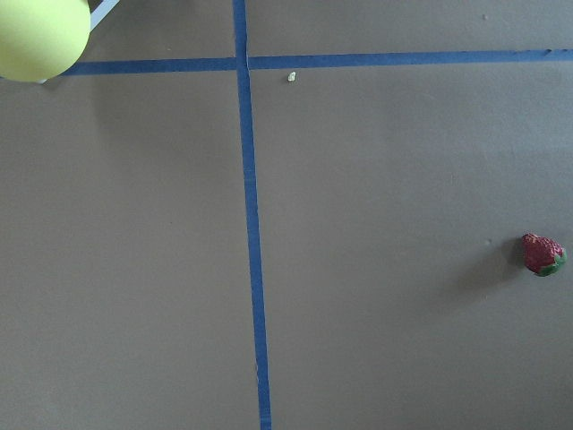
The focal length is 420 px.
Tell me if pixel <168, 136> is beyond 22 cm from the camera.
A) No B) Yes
B
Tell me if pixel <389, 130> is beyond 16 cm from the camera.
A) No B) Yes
B
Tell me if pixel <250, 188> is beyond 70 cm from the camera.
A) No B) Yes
A
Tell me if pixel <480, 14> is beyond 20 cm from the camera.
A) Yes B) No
A
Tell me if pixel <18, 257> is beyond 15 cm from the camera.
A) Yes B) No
A
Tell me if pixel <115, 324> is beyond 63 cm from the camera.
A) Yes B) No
B
